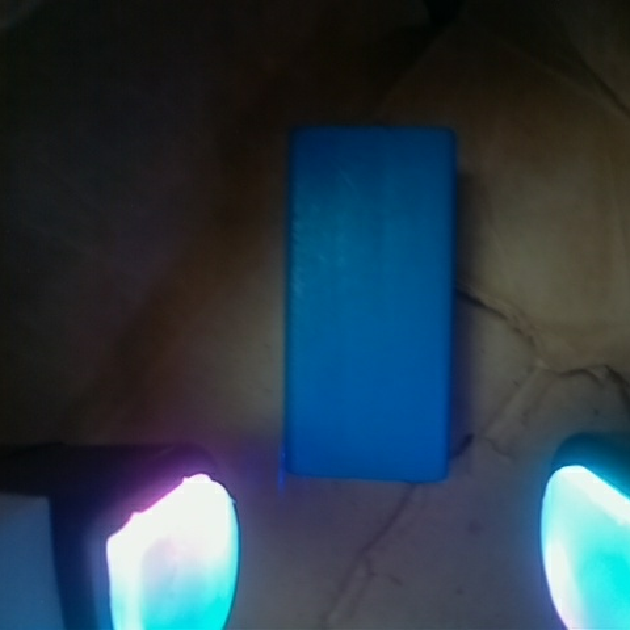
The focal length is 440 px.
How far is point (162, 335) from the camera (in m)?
0.102
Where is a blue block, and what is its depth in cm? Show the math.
Pixel: (372, 189)
Endpoints: (365, 478), (373, 128)
Apparent size = sqrt((373 - 365)^2 + (478 - 128)^2) = 350 px
Actual size: about 6.7 cm
Distance = focal length * actual size / apparent size = 440 * 6.7 / 350 = 8.4 cm
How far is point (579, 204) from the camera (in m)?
0.102
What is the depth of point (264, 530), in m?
0.096
